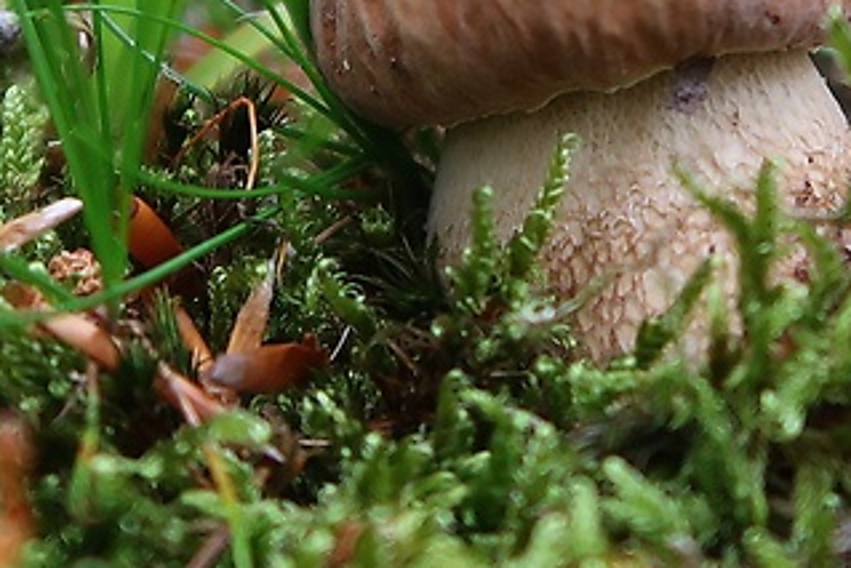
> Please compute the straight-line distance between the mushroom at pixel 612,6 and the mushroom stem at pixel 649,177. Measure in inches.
It comes to 0.9 inches.
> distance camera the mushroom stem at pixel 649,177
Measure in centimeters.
Approximately 21.9 centimeters.
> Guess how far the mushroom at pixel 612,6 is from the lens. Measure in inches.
Estimated at 8.0 inches.
